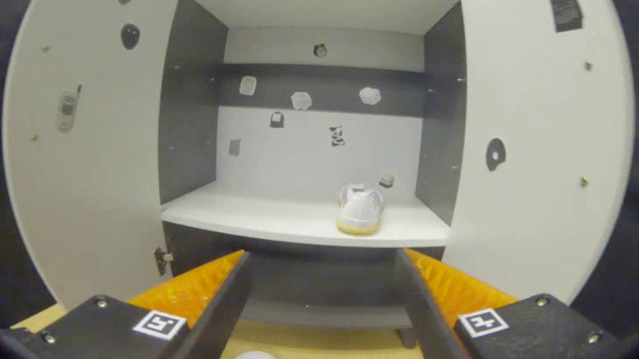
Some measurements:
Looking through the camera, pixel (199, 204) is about 48 cm away.
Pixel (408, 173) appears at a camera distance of 68 cm.
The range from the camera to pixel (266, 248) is 69 cm.
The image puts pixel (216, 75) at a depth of 60 cm.
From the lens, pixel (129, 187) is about 31 cm away.
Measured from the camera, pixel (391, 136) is 66 cm away.
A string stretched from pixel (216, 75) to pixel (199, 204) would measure 36 cm.
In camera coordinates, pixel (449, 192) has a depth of 43 cm.
